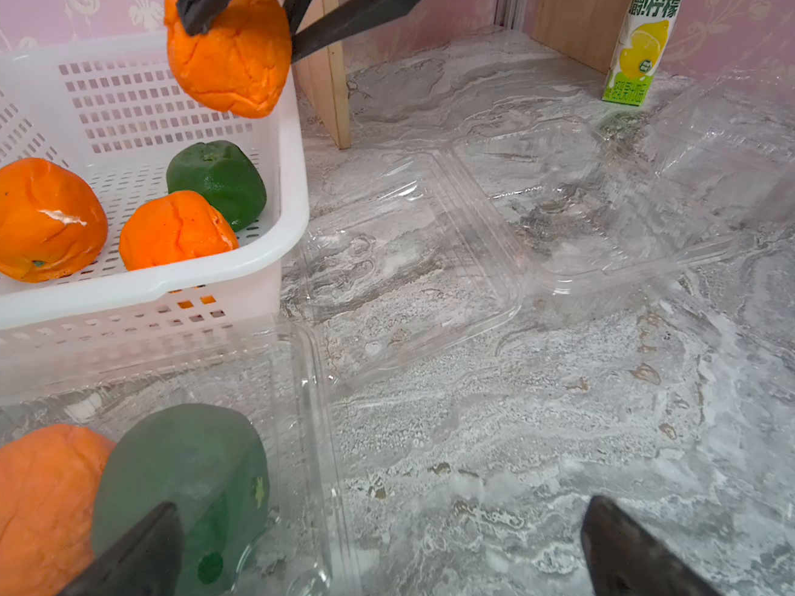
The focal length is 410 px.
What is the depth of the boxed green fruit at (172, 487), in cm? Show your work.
Real span ≈ 6.7 cm
Edge pixels: (115, 448), (255, 543)
Span in the image = sqrt((255 - 115)^2 + (543 - 448)^2) = 169 px
Depth = focal length * real span / span in the image = 410 * 6.7 / 169 = 16.3 cm
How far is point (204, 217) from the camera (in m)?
0.262
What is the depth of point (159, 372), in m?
0.262
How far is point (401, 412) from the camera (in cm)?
23.6
